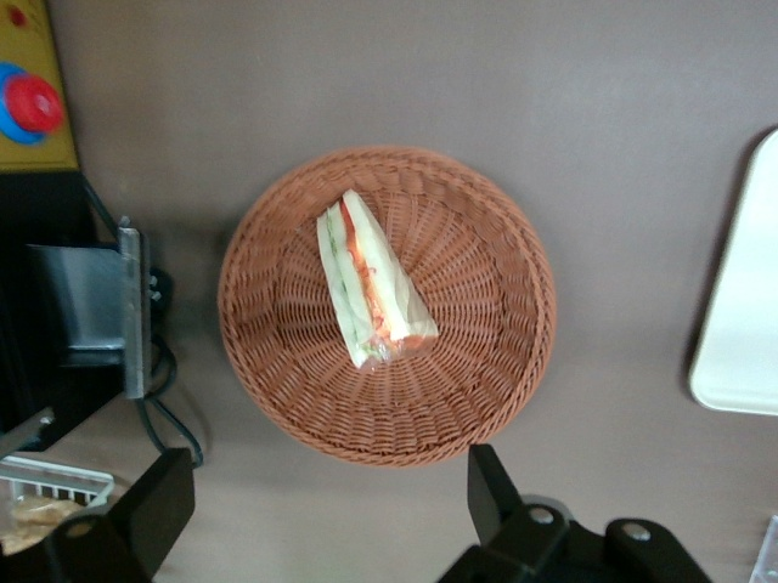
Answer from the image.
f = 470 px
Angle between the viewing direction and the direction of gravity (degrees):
17°
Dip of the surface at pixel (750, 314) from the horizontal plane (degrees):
1°
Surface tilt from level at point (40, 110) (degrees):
71°
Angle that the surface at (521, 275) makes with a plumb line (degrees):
25°
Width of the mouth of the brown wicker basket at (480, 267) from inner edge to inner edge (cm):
27.3 centimeters
